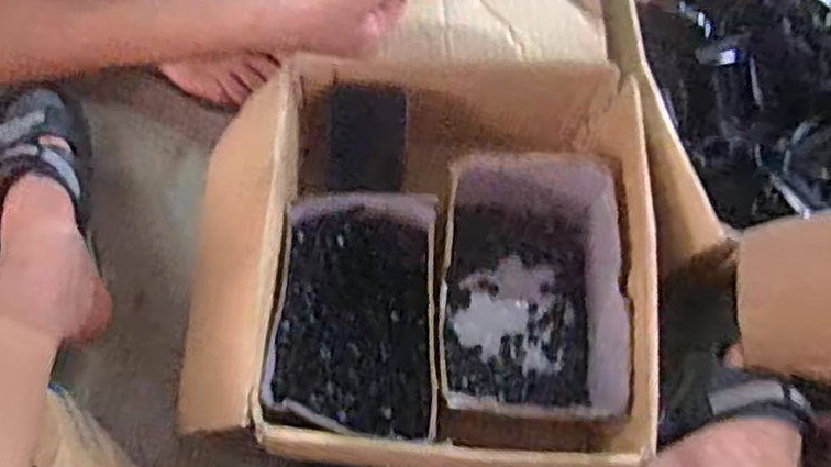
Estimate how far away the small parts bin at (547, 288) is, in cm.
63.8
